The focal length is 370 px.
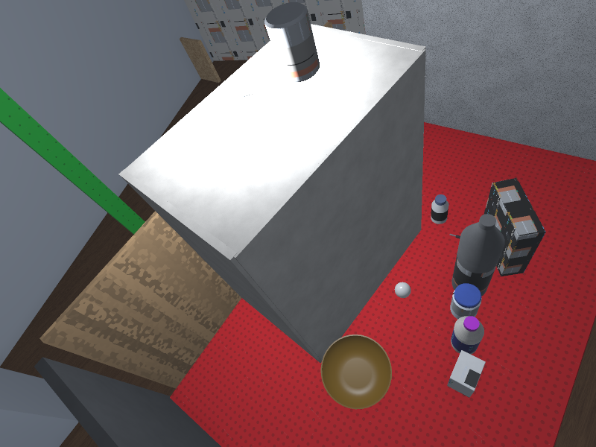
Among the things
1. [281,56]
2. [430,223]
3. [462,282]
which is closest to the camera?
[281,56]

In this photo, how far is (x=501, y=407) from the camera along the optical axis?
2.694 ft

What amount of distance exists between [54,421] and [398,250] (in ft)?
6.573

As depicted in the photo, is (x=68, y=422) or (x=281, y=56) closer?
(x=281, y=56)

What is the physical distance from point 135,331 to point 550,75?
1331mm

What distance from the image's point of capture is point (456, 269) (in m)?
0.908

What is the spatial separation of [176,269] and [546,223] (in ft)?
3.483

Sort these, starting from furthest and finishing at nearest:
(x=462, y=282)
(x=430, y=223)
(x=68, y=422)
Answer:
(x=68, y=422) > (x=430, y=223) > (x=462, y=282)

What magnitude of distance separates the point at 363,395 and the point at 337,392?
6.5cm

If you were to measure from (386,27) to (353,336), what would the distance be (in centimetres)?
92.6

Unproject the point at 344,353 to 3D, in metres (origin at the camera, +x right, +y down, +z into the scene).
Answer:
(0.122, 0.342, 0.963)

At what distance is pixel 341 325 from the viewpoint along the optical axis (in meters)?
0.953

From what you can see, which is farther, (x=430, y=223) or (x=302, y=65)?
(x=430, y=223)

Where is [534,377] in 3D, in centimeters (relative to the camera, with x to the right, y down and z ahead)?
(53.9, 35.0, 83.5)

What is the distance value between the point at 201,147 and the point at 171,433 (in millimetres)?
597

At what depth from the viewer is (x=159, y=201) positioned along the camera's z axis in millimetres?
598

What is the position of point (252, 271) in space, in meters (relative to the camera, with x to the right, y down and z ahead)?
(-0.067, 0.071, 0.544)

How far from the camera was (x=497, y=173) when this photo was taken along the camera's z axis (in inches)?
45.26

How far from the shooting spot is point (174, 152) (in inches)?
25.98

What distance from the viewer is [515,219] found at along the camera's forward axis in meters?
0.833

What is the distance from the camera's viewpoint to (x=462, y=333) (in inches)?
32.07

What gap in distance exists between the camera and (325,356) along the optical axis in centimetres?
94.4
